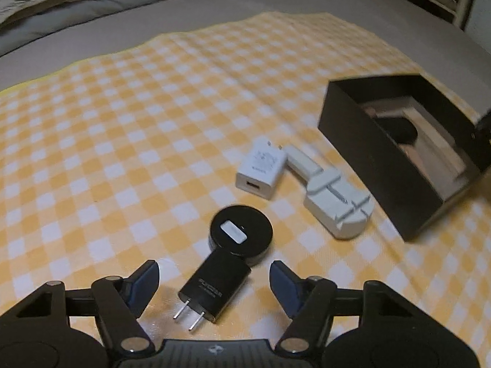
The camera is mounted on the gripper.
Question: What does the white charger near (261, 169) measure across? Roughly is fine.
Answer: 34 mm

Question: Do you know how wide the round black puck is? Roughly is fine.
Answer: 45 mm

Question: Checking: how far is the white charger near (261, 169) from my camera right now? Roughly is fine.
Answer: 231 mm

